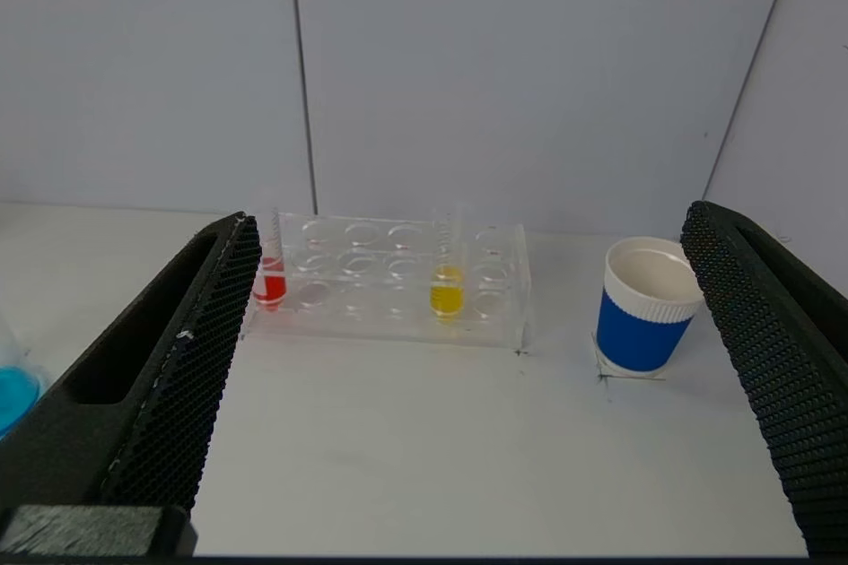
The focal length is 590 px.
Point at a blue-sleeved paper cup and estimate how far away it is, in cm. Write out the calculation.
Pixel: (651, 294)
Edges: (640, 376), (659, 238)
Span in the image = √((659 − 640)² + (376 − 238)²) = 139 px
True span ≈ 10.9 cm
Distance from the camera = focal length × true span ÷ span in the image = 590 × 10.9 ÷ 139 = 46.3 cm
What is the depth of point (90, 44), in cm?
52.2
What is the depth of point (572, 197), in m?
0.59
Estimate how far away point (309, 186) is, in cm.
60.4
